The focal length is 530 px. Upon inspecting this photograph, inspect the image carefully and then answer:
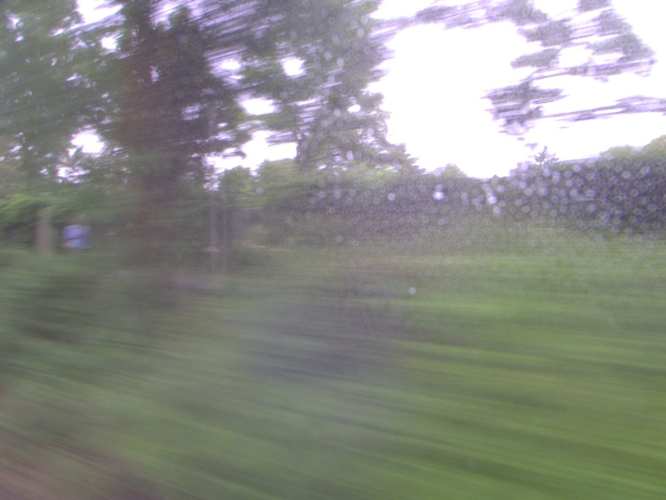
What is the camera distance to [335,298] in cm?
253

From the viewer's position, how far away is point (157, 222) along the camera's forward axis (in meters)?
4.80

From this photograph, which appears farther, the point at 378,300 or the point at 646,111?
the point at 646,111

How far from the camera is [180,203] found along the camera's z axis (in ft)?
15.5

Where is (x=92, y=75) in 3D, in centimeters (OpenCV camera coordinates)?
(-194, -137, 457)

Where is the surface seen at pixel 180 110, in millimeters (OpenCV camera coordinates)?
(-1226, -1098, 4500)

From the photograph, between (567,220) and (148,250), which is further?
(567,220)

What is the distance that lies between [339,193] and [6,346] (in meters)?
8.80

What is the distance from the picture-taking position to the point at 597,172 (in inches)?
354

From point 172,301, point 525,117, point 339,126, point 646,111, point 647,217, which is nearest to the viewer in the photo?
point 172,301

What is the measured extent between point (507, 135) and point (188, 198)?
10429mm

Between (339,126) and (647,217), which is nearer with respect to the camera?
(647,217)

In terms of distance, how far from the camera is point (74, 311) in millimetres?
4923

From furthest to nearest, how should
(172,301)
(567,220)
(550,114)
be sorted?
(550,114)
(567,220)
(172,301)

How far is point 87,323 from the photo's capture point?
447cm

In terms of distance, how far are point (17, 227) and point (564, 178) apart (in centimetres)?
2205

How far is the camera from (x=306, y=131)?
15607 mm

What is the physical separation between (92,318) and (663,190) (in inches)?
335

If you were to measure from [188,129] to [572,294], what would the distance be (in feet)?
12.9

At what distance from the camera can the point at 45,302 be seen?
487cm

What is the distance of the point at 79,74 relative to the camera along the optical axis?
4.71 m

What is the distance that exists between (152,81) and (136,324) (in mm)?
1994

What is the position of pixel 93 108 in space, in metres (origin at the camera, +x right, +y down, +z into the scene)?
(-2.06, -1.19, 4.88)
